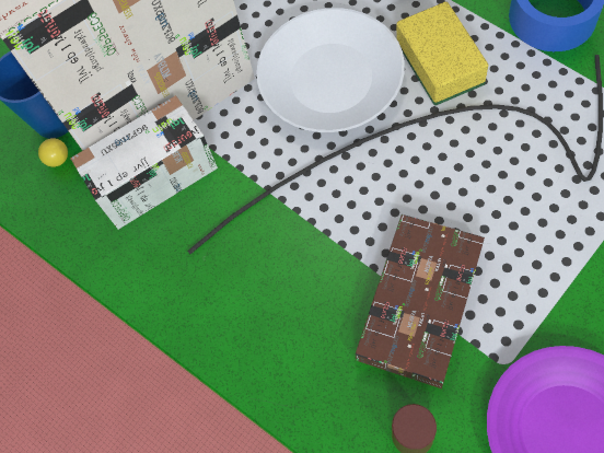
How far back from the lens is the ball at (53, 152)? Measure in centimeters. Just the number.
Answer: 90.4
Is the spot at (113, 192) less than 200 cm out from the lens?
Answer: yes
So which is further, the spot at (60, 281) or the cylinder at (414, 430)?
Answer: spot at (60, 281)
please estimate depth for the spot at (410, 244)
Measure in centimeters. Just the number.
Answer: 82.1
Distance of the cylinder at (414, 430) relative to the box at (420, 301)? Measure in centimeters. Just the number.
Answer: 13.0
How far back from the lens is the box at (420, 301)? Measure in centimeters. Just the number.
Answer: 79.7
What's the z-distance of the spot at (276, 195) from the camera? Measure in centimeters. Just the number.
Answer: 88.8
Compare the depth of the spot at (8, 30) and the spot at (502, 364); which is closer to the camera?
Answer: spot at (8, 30)
